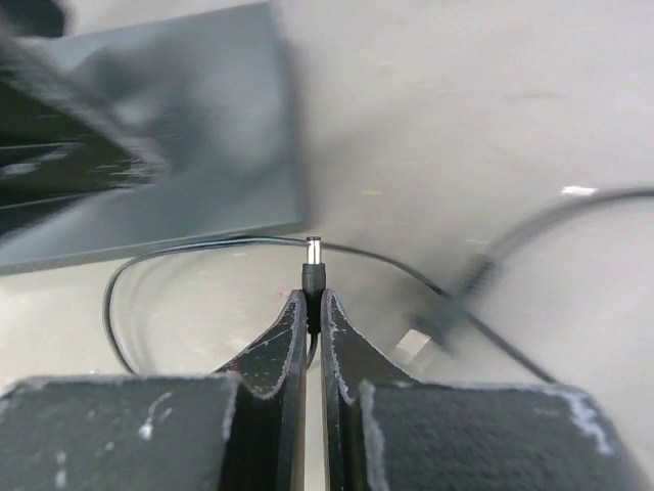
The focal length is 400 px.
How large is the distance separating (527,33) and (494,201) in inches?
3.30

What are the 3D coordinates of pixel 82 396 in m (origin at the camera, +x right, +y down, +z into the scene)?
(-0.020, 0.012, 0.033)

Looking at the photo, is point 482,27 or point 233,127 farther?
point 482,27

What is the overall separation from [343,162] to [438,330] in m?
0.088

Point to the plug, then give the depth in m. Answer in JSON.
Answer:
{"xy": [313, 268], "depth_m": 0.141}

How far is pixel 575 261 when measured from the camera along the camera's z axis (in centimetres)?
17.5

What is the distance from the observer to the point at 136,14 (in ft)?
0.667

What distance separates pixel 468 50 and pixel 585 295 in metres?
0.124

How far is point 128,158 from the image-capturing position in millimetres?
120

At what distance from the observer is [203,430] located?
3.1 cm

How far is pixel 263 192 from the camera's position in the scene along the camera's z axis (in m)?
0.163

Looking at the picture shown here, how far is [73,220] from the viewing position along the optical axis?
0.546 ft

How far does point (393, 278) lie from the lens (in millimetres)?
179

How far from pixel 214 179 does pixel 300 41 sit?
3.40 inches

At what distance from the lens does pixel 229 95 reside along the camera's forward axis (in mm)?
168

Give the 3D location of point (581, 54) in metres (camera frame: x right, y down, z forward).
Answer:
(0.120, -0.091, 0.185)
